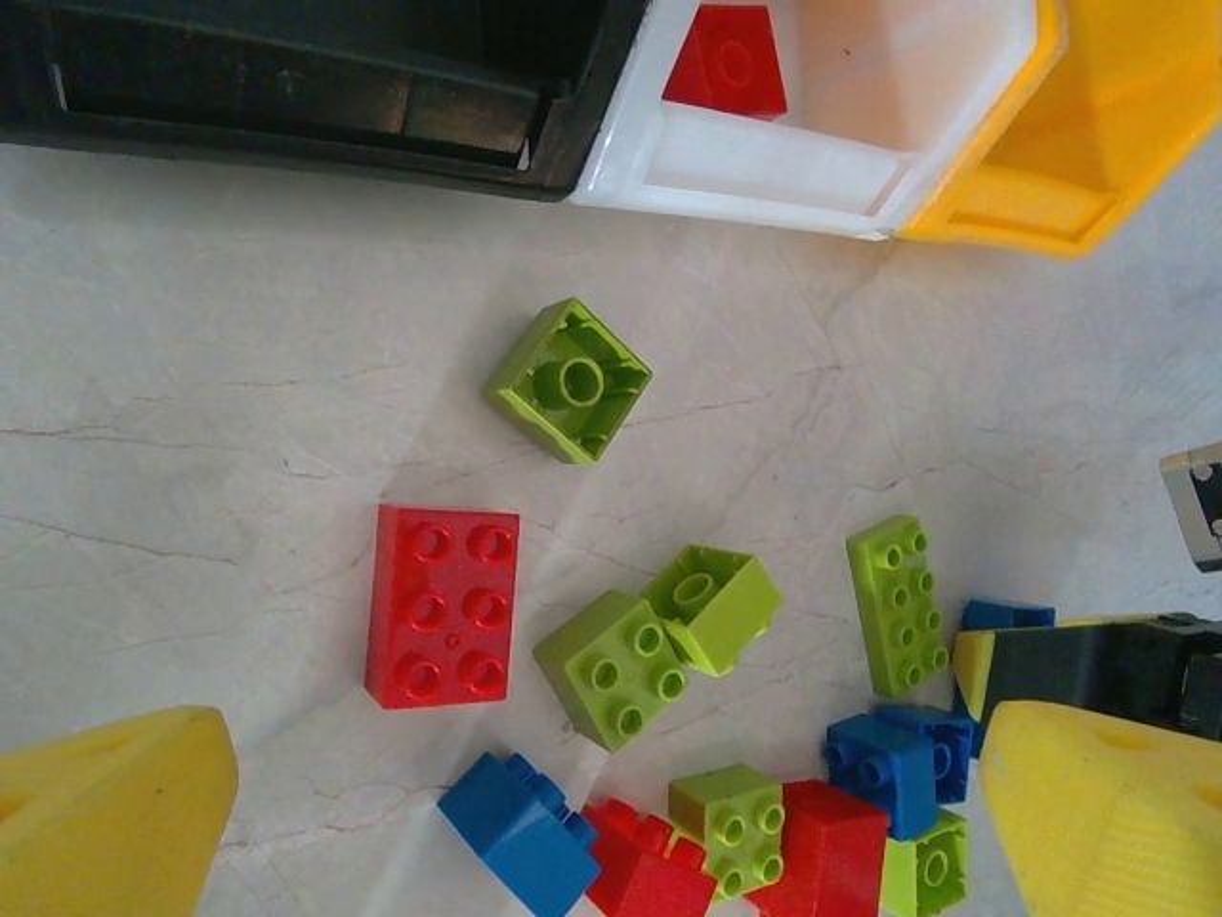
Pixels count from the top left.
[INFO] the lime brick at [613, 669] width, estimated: 1.4 inches.
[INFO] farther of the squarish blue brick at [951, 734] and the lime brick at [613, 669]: The squarish blue brick.
